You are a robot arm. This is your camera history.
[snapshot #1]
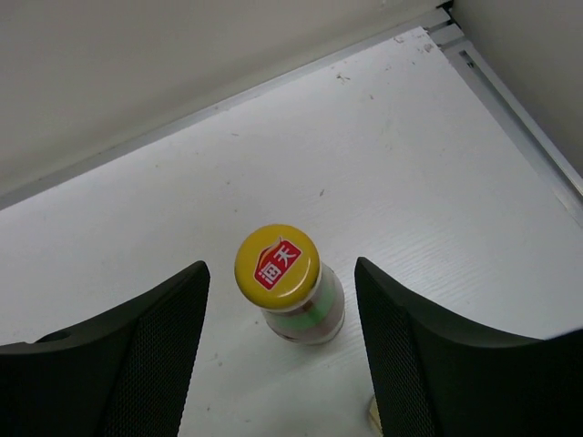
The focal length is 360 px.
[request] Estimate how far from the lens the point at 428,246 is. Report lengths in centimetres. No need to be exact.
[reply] 32
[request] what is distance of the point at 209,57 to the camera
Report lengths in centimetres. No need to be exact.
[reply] 37
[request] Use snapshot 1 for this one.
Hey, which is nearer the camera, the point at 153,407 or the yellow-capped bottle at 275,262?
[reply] point at 153,407
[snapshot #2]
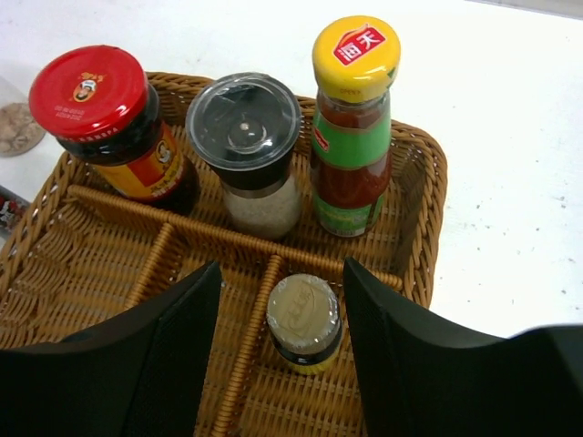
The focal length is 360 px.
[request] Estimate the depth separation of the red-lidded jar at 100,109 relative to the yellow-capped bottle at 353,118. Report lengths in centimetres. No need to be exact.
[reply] 4
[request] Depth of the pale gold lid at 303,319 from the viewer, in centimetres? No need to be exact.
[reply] 13
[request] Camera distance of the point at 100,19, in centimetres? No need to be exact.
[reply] 43
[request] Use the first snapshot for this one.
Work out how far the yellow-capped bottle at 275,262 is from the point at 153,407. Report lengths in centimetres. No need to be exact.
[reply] 6
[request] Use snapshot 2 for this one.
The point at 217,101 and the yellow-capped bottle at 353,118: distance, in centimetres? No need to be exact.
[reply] 9
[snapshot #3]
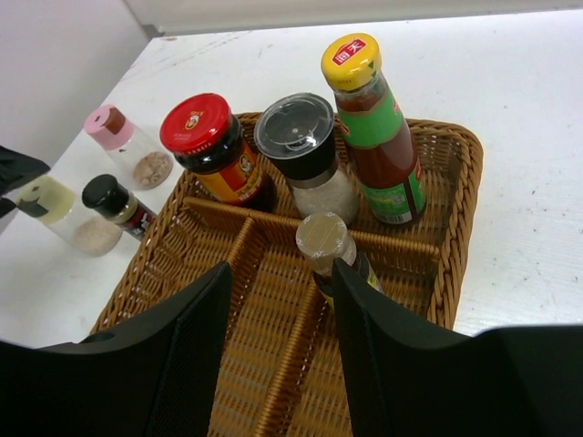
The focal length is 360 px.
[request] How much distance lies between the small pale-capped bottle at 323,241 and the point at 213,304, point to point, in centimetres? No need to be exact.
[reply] 9
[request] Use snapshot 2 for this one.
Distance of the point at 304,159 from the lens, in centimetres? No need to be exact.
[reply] 33
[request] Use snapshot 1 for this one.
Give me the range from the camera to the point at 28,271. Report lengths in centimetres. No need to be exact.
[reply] 36
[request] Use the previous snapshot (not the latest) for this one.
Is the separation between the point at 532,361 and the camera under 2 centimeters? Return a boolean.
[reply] false
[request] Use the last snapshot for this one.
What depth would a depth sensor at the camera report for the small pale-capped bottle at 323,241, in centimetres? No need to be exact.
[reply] 19
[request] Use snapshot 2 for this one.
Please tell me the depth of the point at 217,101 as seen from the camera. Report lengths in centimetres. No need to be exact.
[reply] 20
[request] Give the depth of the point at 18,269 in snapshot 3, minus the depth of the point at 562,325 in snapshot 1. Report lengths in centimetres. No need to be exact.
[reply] 22
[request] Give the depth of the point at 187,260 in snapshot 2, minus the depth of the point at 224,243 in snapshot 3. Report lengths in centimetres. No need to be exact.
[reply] -10
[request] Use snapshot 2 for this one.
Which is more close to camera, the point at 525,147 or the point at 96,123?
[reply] point at 96,123
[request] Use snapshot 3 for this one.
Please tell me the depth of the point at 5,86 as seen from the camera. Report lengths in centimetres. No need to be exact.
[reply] 58
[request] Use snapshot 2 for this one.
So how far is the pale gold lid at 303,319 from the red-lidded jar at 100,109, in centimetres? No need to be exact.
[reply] 16
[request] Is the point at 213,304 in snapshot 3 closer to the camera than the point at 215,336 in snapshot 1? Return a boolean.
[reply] true
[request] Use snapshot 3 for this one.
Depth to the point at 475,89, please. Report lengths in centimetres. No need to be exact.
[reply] 41
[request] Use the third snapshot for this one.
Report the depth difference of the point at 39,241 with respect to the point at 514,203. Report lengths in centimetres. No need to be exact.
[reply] 19
